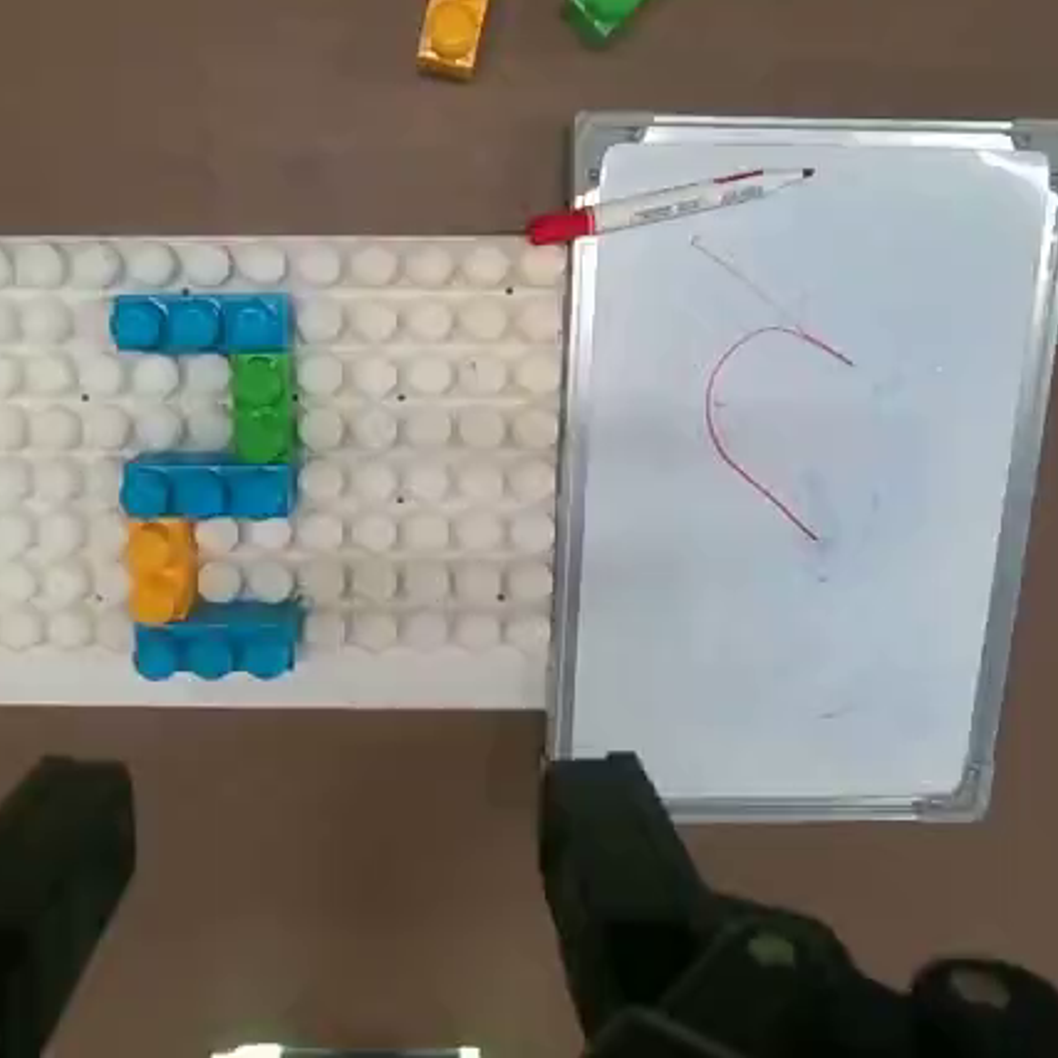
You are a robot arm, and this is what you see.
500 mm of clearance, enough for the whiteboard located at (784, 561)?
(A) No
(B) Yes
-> (B)
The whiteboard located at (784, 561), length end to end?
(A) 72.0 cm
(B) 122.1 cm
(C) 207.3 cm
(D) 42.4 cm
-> (D)
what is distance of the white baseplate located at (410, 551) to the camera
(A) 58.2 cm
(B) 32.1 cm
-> (A)
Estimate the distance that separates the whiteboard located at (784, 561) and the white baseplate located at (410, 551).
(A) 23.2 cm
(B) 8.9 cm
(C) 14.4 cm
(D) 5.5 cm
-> (A)
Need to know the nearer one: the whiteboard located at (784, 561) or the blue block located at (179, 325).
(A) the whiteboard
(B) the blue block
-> (B)
